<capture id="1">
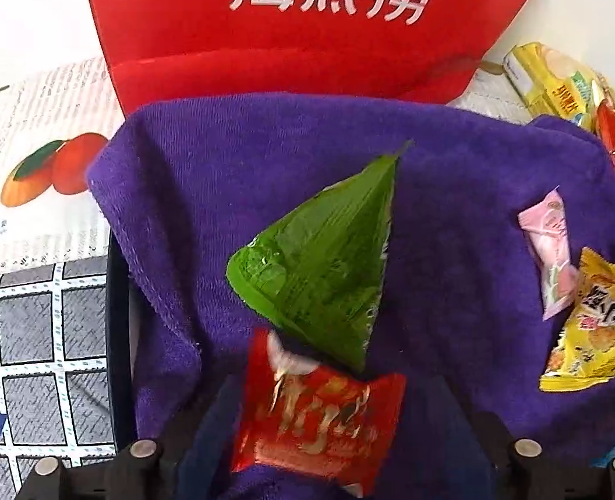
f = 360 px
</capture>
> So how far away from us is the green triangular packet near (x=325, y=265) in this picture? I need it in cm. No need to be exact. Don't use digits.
Twelve centimetres.
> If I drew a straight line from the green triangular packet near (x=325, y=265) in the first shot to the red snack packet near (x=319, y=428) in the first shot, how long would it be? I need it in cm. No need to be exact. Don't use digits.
Six centimetres.
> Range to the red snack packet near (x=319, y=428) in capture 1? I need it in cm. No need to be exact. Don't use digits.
Twelve centimetres.
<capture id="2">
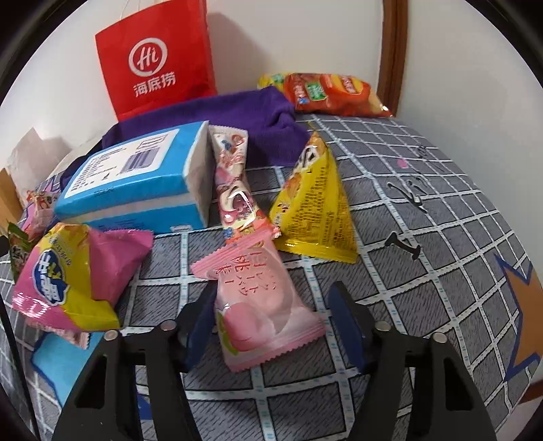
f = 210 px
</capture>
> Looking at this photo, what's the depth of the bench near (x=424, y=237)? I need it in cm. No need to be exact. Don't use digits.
Fourteen centimetres.
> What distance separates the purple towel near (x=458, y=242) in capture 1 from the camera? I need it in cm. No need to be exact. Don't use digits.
Nineteen centimetres.
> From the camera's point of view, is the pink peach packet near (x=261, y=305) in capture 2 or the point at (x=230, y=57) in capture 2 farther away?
The point at (x=230, y=57) in capture 2.
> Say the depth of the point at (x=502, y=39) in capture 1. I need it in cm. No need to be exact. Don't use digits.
Twenty-eight centimetres.
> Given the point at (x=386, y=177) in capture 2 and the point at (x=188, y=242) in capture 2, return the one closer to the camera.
The point at (x=188, y=242) in capture 2.
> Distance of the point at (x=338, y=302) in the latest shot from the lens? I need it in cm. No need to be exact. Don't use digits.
Nine centimetres.
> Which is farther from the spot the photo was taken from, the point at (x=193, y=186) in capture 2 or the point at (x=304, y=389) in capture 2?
The point at (x=193, y=186) in capture 2.
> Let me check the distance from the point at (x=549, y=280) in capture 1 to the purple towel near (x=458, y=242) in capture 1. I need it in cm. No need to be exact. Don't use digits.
Six centimetres.
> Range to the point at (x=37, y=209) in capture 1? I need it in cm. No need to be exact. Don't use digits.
Sixteen centimetres.
